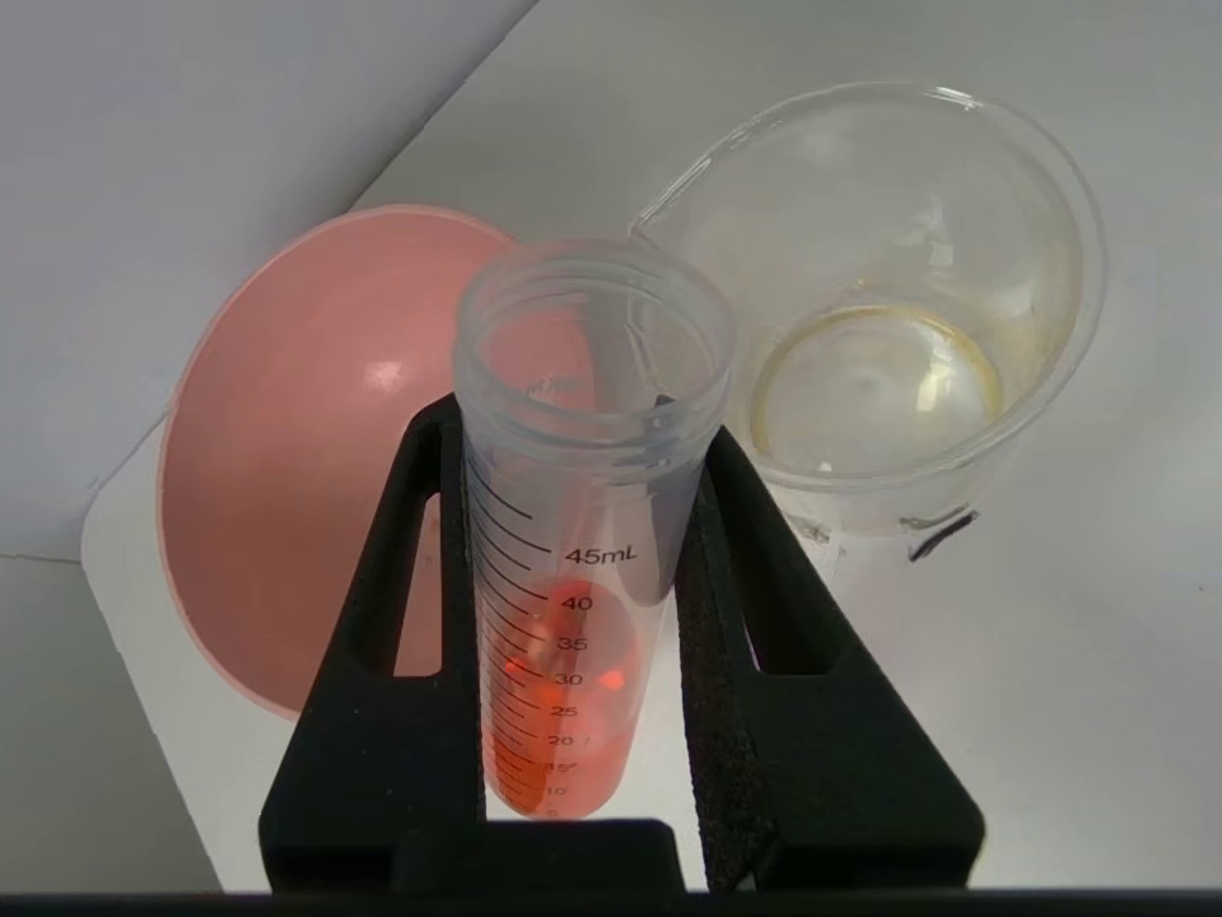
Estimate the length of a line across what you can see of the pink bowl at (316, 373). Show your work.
Physical size ≈ 14.2 cm
Opposite edges: (196, 639), (400, 206)
Apparent size = √((400 − 196)² + (639 − 206)²) = 479 px
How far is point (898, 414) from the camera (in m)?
0.240
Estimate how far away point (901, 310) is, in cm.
24.5
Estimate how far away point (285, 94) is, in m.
0.297
